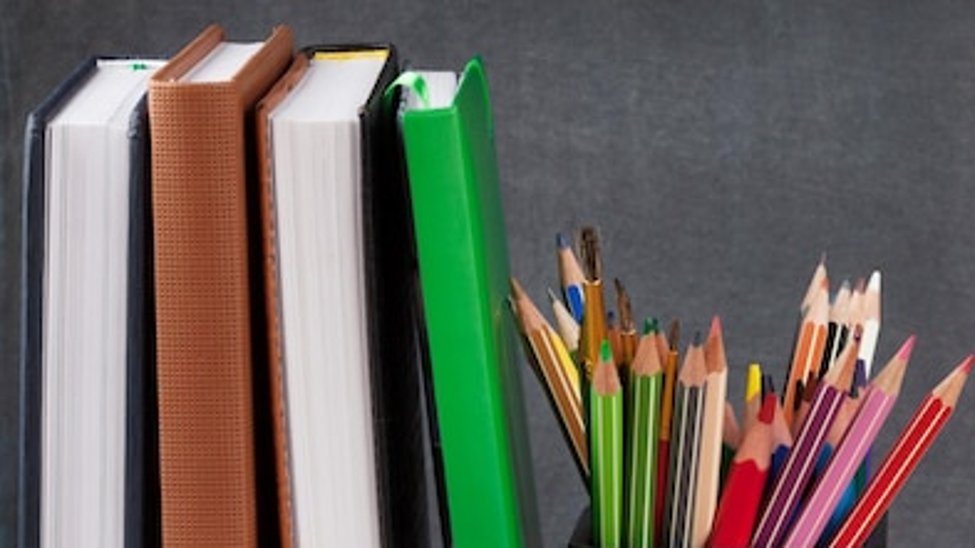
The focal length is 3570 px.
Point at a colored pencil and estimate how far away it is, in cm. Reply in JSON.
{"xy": [710, 437], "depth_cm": 90.6}
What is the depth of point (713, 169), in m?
1.29
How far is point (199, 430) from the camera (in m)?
0.88
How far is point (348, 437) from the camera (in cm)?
89.0
